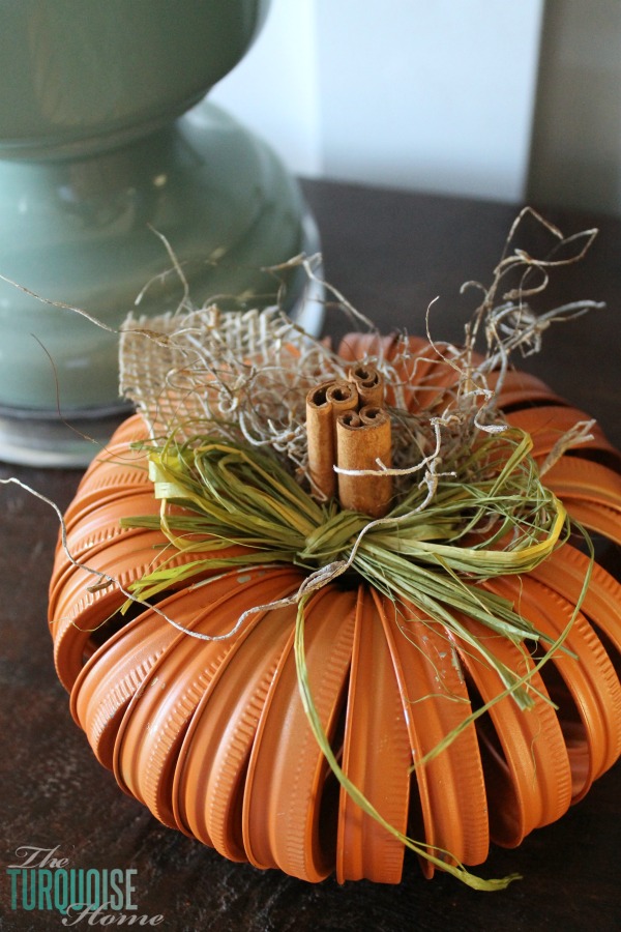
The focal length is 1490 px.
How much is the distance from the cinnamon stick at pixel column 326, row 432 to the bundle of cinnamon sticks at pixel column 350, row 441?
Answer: 1.2 cm
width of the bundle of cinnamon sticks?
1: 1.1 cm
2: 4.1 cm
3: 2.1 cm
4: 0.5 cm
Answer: 3
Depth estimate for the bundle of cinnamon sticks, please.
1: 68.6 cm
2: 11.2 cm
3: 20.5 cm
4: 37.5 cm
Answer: 4
